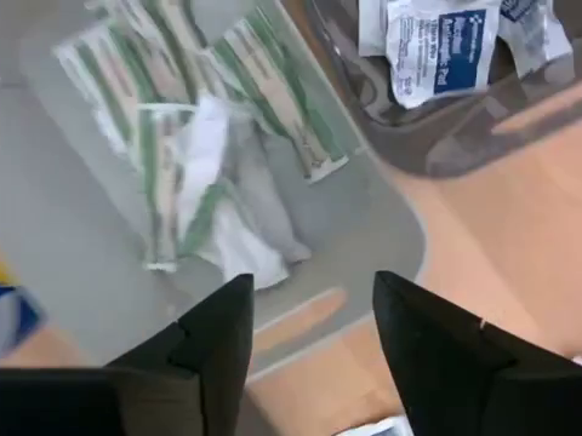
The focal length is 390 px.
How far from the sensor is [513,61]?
7.22 inches

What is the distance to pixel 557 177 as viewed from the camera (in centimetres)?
20.0

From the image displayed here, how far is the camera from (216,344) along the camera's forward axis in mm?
65

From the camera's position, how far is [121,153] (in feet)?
0.67

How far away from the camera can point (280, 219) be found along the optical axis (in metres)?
0.21

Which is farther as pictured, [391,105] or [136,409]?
[391,105]

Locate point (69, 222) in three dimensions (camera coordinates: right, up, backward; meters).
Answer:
(-0.115, -0.002, -0.198)

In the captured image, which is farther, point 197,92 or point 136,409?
point 197,92

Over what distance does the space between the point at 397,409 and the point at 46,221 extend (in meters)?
0.23

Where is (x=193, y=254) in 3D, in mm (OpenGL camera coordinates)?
(-55, -21, -216)

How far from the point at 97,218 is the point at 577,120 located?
0.825ft

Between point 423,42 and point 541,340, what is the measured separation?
0.572 ft

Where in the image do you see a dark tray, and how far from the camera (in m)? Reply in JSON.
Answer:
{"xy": [455, 133], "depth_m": 0.196}

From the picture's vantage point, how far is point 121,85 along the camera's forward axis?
0.19 m

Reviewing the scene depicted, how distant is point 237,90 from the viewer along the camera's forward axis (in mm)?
195

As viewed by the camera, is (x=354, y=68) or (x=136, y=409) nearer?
(x=136, y=409)

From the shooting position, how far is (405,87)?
0.19m

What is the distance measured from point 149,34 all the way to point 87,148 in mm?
70

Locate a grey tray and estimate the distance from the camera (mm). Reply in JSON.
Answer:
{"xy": [371, 230], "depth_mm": 207}
